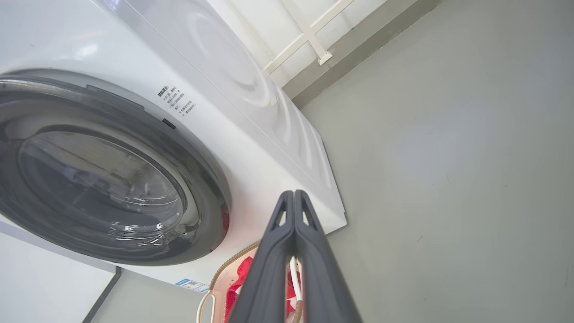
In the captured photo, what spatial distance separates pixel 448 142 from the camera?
19.70 inches

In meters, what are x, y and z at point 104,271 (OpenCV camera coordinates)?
(-1.129, 0.661, 1.289)

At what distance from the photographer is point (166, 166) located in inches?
13.48

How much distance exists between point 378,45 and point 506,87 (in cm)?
60.0

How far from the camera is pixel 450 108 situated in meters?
0.55

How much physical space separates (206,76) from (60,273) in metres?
1.59

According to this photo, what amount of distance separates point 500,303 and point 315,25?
105.8 cm

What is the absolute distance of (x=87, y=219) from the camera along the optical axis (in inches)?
18.35

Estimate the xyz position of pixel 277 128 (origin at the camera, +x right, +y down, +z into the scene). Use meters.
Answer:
(-0.023, -0.077, 0.471)

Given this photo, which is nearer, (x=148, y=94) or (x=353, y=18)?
(x=148, y=94)

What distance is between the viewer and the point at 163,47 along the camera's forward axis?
28.7 cm

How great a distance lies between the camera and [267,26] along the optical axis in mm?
975

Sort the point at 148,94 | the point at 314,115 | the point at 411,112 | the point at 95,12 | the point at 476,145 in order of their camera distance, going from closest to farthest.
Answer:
the point at 95,12 < the point at 148,94 < the point at 476,145 < the point at 411,112 < the point at 314,115

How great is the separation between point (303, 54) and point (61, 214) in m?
1.07

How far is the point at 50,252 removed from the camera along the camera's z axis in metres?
1.14

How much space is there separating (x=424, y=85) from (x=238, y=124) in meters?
0.62

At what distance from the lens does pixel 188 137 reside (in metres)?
0.35

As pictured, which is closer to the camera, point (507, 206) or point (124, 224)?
point (507, 206)

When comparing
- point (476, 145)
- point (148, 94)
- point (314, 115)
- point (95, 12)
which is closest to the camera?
point (95, 12)

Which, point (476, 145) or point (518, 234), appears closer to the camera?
point (518, 234)

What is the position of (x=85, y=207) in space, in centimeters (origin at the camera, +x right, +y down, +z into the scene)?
(-45.0, 9.7, 46.5)

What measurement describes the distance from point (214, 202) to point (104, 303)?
159.7cm

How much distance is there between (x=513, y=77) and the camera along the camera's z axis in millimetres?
482
